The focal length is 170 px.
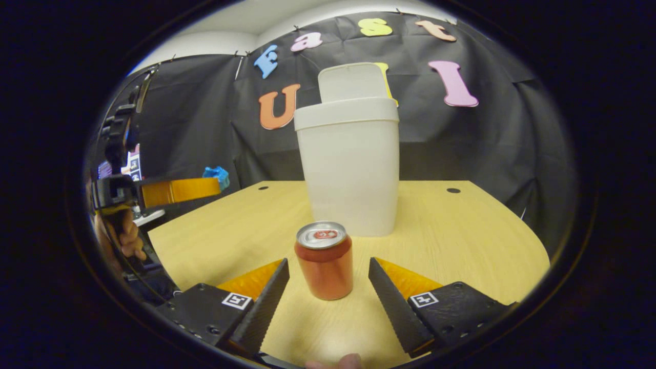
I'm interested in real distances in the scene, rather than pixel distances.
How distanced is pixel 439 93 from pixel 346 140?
1.936 feet

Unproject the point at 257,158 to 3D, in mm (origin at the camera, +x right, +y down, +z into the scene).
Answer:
(-463, -222, 949)

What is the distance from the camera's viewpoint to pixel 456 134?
1.591ft

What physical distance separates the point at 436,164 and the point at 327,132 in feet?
1.80

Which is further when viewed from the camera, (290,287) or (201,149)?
(201,149)

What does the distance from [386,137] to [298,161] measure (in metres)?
0.65

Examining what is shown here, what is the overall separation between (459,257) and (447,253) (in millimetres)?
27

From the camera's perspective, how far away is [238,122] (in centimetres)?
92.1

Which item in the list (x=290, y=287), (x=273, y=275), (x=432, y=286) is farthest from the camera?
(x=290, y=287)

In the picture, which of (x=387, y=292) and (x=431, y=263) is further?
(x=431, y=263)

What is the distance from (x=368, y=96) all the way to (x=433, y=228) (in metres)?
0.43

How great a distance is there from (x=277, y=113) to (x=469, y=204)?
1024 mm

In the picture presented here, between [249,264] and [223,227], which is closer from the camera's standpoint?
[249,264]

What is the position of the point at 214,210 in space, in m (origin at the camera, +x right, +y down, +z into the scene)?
(-0.476, 0.098, 0.546)

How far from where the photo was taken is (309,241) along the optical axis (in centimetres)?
15.3

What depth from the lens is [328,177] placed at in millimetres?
307

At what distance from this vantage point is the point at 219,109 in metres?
0.82

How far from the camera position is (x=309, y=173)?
0.32m

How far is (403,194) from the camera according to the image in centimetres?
50.7

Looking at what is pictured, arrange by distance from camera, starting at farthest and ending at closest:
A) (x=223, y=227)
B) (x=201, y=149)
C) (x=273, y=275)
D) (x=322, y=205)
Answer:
(x=201, y=149), (x=223, y=227), (x=322, y=205), (x=273, y=275)

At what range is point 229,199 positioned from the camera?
26.76 inches

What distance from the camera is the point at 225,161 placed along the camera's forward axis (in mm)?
927

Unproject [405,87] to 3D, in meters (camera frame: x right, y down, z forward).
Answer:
(0.325, -0.501, 0.522)
